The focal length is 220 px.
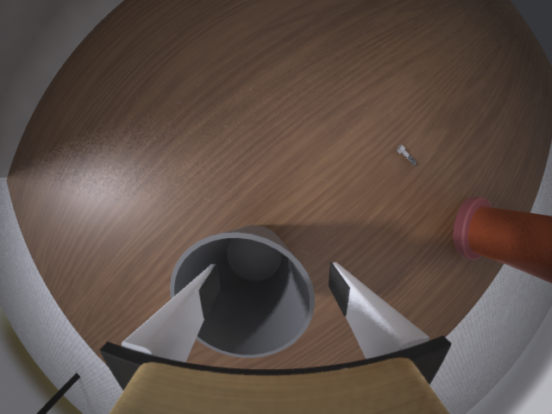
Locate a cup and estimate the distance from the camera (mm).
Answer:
[249,291], 199 mm

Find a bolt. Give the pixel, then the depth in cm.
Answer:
(405, 154), 20.7 cm

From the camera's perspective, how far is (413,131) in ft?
0.694

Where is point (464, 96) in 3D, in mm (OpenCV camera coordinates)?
(286, -168, 206)

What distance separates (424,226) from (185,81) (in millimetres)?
336

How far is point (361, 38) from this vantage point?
0.658 ft

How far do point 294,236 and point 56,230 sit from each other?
1.243 feet

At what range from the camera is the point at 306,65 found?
0.673ft

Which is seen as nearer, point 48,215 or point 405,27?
point 405,27

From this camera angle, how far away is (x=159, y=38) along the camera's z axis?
19.8 centimetres

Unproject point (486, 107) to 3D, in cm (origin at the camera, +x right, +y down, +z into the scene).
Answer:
(34.9, -16.5, 20.6)

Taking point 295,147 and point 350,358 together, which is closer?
point 295,147

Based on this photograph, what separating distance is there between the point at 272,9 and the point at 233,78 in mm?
122

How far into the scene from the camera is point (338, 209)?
21.9 cm

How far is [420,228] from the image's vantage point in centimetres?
22.1

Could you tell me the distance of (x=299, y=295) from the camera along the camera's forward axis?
14.1 centimetres

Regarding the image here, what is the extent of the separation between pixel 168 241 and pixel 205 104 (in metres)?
0.157

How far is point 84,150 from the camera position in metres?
0.210
